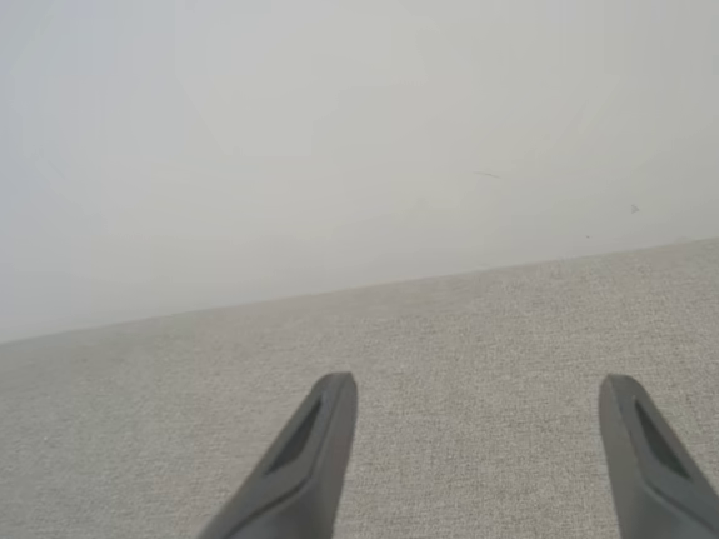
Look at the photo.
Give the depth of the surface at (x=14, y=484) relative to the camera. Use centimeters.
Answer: 39.4 centimeters.
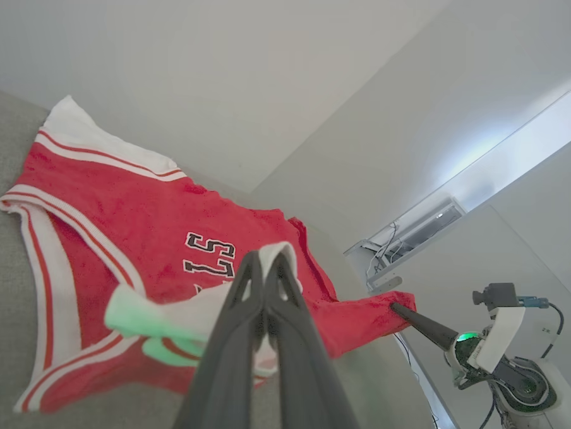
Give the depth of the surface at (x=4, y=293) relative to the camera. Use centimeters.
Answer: 16.3 centimeters.
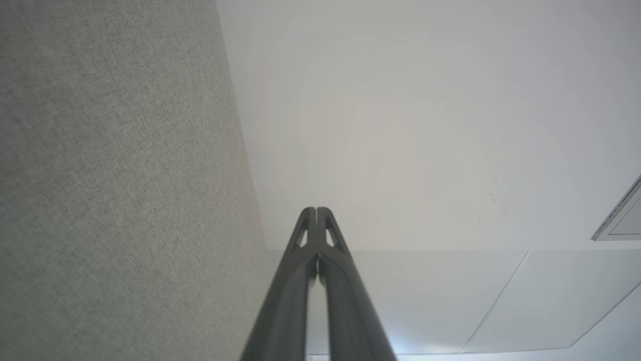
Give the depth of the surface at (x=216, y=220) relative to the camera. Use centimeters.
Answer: 28.1 centimeters.
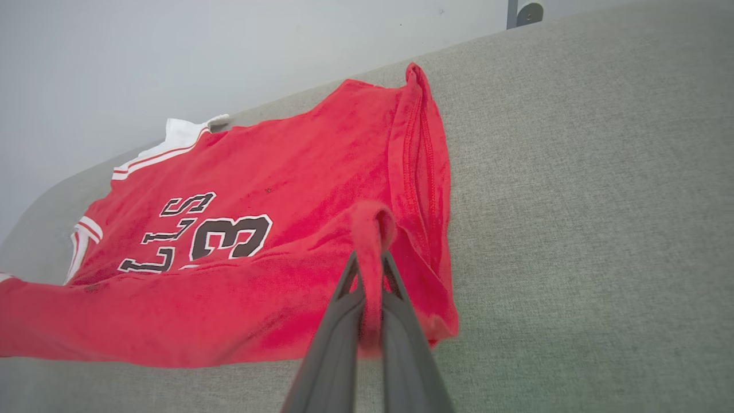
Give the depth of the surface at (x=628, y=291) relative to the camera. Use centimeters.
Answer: 14.5 centimeters.
